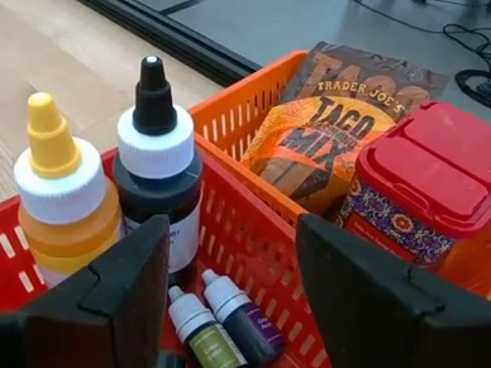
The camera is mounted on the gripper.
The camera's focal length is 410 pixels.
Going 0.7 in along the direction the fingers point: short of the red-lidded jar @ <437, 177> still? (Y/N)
Y
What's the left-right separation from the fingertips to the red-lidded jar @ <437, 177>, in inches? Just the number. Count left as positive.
-3
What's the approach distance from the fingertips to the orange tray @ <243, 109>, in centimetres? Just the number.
14
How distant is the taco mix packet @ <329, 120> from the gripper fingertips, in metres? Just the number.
0.15
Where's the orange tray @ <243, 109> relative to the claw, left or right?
right
